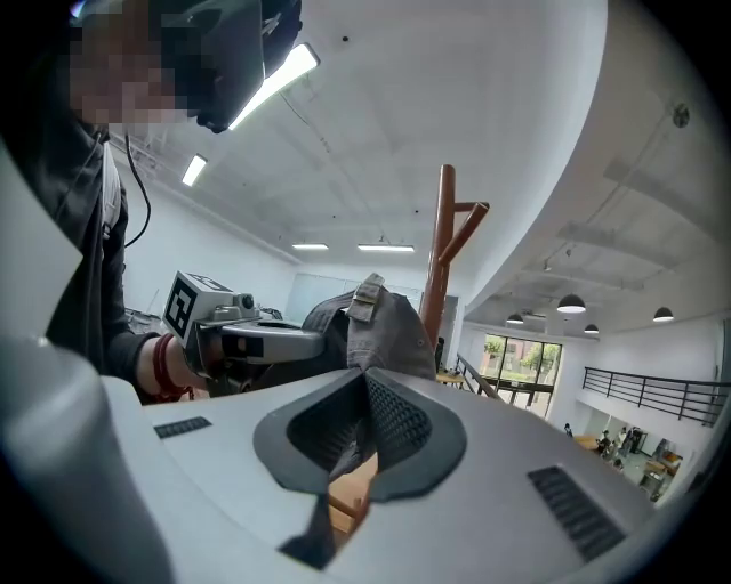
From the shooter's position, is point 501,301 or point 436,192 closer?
point 436,192

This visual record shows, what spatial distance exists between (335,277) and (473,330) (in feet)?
16.167

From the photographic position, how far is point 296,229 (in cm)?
498.9

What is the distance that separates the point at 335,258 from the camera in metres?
5.279

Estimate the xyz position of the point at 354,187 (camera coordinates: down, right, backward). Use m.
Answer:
(-1.769, -0.209, -2.768)

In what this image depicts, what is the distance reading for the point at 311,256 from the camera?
5.616 m

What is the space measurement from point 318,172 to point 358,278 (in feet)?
9.199

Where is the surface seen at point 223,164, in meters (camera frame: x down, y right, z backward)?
(-2.554, -2.947, -2.479)

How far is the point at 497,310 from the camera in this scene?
4.800 metres

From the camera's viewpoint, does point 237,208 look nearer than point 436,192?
No

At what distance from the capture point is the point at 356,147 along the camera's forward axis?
2085 mm

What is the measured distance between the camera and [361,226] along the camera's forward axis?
418.8 centimetres

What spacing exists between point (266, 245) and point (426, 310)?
529.8 cm

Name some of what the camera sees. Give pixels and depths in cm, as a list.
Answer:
- peg [440,264]: 23.6 cm

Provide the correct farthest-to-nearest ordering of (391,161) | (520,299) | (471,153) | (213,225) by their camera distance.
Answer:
(520,299)
(213,225)
(391,161)
(471,153)

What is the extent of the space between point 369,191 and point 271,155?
1885mm

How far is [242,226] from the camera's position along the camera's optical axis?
373.2 cm

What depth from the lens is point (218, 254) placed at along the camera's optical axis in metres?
3.610
